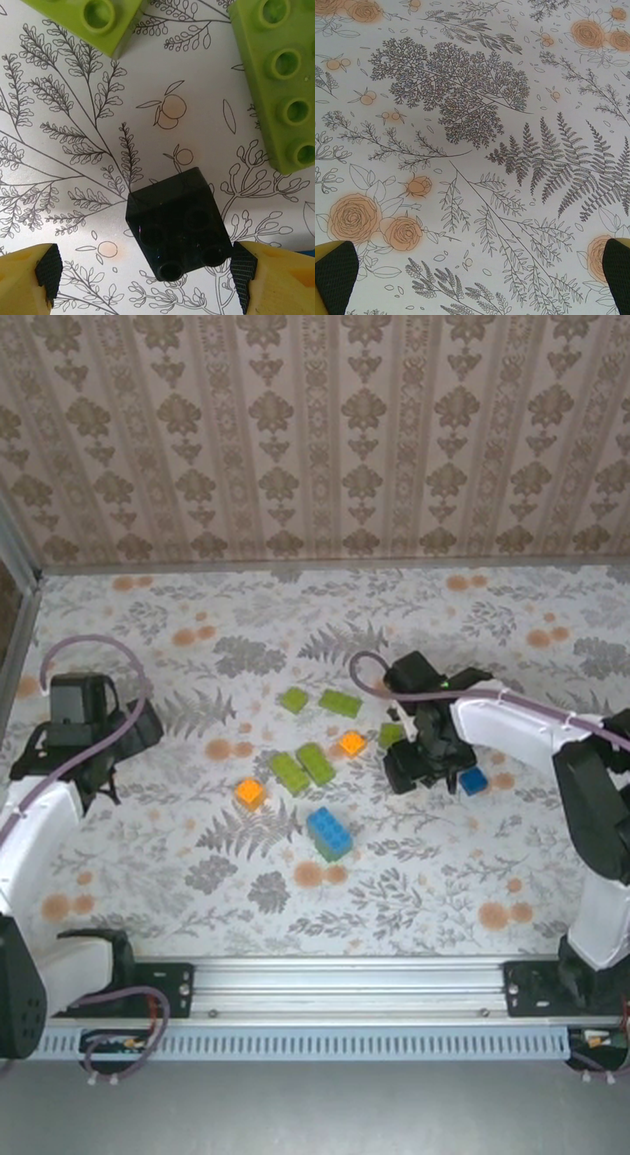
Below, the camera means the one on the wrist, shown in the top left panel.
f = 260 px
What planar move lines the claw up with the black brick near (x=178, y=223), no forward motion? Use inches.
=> Right by 0.4 in, then up by 0.5 in
